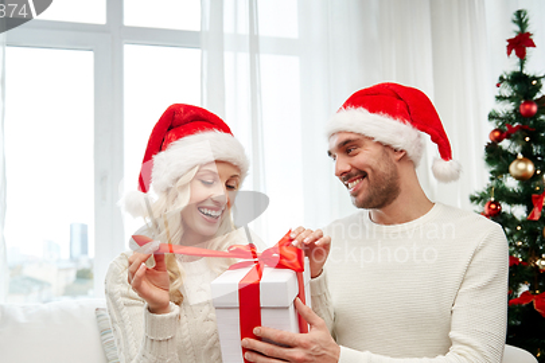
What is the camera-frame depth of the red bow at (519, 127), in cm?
194.6
